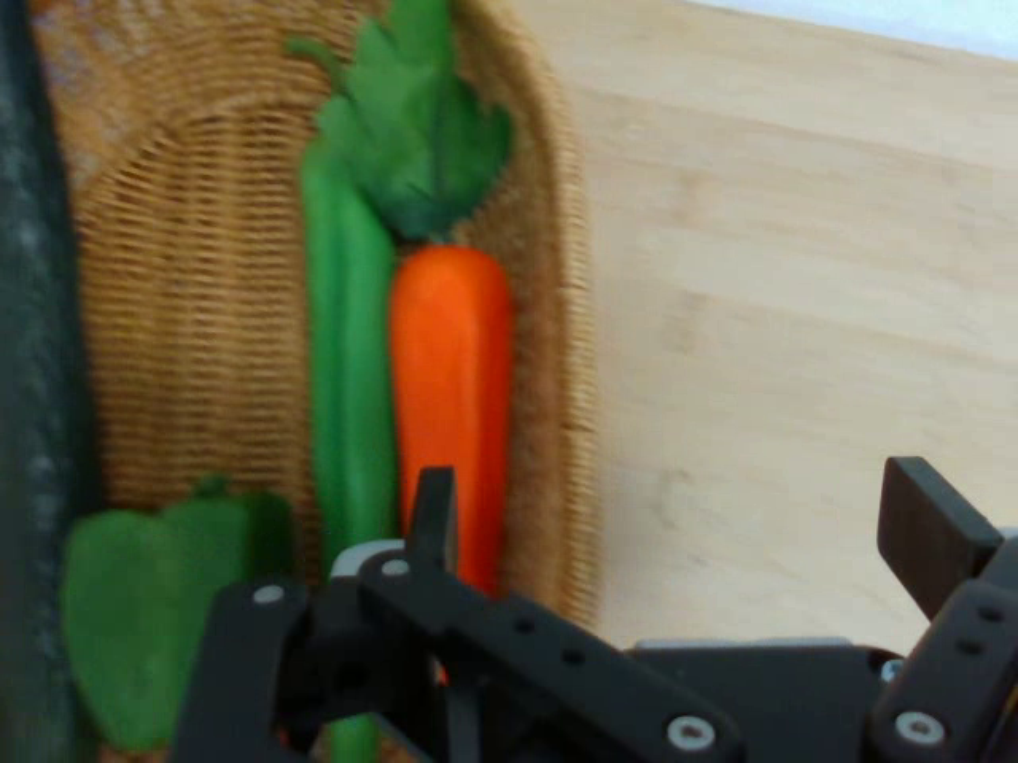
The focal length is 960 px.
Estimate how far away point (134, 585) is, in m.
0.30
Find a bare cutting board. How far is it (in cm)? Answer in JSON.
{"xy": [762, 318], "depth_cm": 36.2}
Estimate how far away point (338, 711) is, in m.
0.14
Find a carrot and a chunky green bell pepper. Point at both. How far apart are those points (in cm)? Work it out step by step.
Carrot: at (450, 399), depth ≈ 32.4 cm
Chunky green bell pepper: at (151, 614), depth ≈ 29.4 cm
Difference in the image plane ≈ 11.0 cm
Depth difference = 32.4 - 29.4 = 3.0 cm
Total distance = √(difference in the image plane² + depth difference²) = √(11.0² + 3.0²) = 11.4 cm
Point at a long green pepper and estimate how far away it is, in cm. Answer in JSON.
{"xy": [352, 383], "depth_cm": 33.3}
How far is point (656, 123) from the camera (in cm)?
38.0
